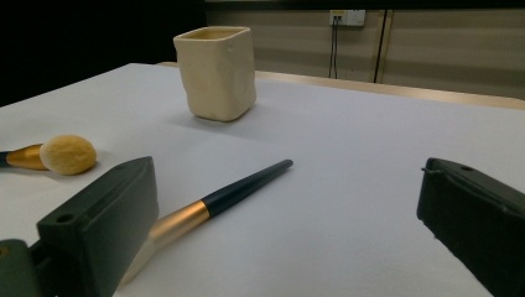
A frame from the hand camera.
What is the distance between the camera and the makeup brush at (172, 225)? Answer in millimeters. Return JSON.
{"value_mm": 204}
For the cup, is its width over 200 millimeters? Return JSON.
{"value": false}
Estimate how far from the lens the cup is. Answer in millimeters. Return JSON.
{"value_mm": 308}
In the actual world, the makeup brush at (172, 225) is how far from the cup at (213, 47)? Answer in millimeters. Return JSON.
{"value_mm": 203}
